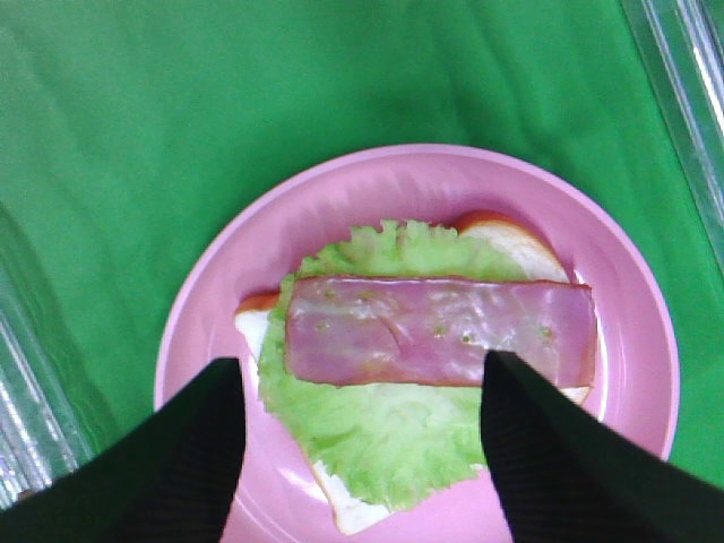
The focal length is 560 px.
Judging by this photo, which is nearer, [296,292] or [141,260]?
[296,292]

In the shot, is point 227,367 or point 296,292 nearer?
point 227,367

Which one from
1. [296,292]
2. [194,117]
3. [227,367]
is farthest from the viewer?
[194,117]

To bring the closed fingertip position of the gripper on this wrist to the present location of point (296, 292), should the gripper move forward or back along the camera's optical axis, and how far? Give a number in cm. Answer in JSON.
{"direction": "forward", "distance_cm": 9.4}

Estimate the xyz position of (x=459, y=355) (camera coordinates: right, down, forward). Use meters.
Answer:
(0.039, 0.043, 0.219)

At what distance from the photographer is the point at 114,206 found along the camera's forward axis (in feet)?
0.785

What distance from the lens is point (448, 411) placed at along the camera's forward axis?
0.748 ft

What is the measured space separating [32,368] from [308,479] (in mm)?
130

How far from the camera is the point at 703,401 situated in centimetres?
26.4

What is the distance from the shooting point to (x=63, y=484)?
73 mm

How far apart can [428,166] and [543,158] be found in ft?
0.194

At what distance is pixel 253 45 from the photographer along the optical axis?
0.233 metres

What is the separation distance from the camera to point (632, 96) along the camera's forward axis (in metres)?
0.243

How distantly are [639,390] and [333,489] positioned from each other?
13.6 centimetres

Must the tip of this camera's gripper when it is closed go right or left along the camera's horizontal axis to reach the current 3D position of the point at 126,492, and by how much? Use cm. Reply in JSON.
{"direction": "left", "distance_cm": 2.9}

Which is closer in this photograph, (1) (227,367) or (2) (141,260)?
(1) (227,367)

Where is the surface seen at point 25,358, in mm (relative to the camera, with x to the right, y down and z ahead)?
(-145, 48, 245)

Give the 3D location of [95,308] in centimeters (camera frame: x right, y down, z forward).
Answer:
(-11.4, 2.7, 24.3)

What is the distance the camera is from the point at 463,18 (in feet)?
0.772

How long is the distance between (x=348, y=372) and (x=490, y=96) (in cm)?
13.0

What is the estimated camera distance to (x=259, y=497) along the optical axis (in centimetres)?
24.7

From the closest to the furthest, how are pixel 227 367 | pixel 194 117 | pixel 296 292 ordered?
pixel 227 367, pixel 296 292, pixel 194 117

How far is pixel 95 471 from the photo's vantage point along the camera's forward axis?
0.076m

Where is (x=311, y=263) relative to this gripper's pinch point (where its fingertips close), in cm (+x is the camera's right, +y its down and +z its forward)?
(-1.8, -2.5, 9.4)

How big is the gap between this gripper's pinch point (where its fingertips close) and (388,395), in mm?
110

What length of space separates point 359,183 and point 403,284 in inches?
1.75
